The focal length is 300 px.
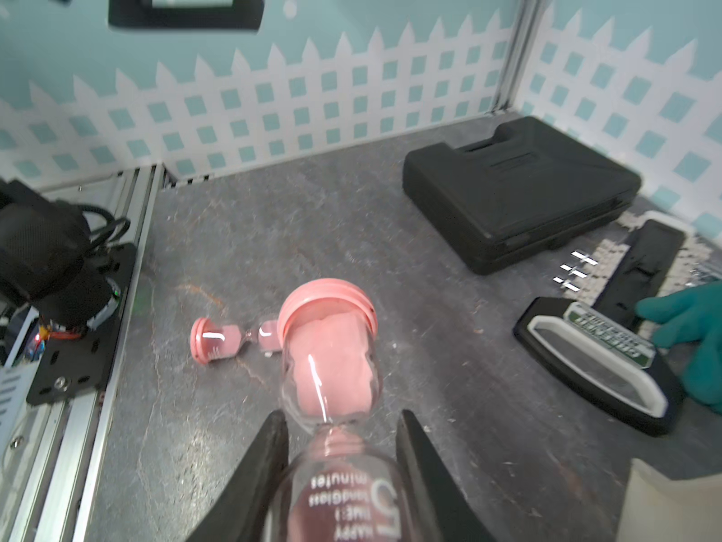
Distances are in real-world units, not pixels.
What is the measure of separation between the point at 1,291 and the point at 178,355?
0.152 meters

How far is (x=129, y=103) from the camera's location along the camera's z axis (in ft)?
1.556

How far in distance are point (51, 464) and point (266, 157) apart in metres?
0.525

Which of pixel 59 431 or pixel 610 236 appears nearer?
pixel 59 431

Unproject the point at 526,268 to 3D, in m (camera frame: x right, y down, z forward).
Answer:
(0.200, -0.004, 0.381)

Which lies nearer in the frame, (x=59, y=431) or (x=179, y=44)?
(x=59, y=431)

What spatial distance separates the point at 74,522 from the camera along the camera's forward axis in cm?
23.0

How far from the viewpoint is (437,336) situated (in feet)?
1.071

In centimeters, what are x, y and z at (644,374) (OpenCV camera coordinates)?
(25.1, 8.6, 28.7)

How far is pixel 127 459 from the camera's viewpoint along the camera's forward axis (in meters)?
0.255

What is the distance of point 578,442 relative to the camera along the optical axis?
0.870ft

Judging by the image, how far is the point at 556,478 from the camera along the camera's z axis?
0.250 metres

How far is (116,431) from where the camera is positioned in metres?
0.268

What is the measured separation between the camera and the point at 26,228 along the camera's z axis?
24.4 centimetres

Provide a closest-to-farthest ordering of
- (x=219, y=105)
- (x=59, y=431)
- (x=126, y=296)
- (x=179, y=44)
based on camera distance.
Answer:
(x=59, y=431), (x=126, y=296), (x=179, y=44), (x=219, y=105)

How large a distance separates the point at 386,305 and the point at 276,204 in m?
0.243

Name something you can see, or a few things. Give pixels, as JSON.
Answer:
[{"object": "pink hourglass", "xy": [326, 356]}]

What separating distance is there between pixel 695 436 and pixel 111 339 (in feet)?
1.810
